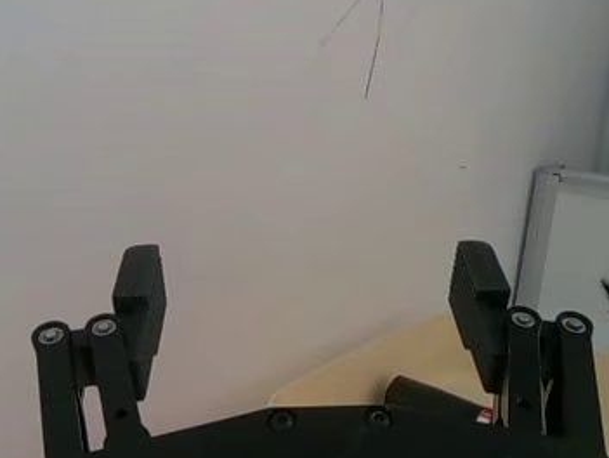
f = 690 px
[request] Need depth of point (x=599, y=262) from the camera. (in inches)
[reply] approx. 37.7 inches
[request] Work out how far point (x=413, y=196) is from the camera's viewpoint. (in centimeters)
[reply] approx. 73.5 centimeters
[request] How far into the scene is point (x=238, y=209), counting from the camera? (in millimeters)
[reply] approx. 526 millimeters
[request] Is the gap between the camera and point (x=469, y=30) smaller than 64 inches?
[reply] yes
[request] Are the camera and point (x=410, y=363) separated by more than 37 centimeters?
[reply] yes
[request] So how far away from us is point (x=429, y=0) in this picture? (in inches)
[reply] approx. 26.0 inches
